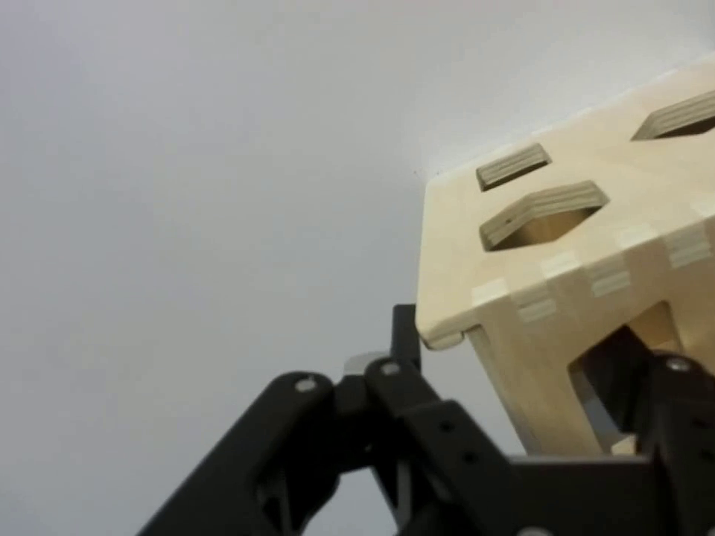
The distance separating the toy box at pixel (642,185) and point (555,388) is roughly 64 millimetres.
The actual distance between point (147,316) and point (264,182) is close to 110 millimetres.
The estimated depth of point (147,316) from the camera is 322 millimetres.
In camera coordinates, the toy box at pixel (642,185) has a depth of 152 millimetres.
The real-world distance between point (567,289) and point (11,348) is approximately 336 millimetres.
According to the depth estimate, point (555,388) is 143 millimetres from the camera.
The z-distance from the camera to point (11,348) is 345 millimetres.
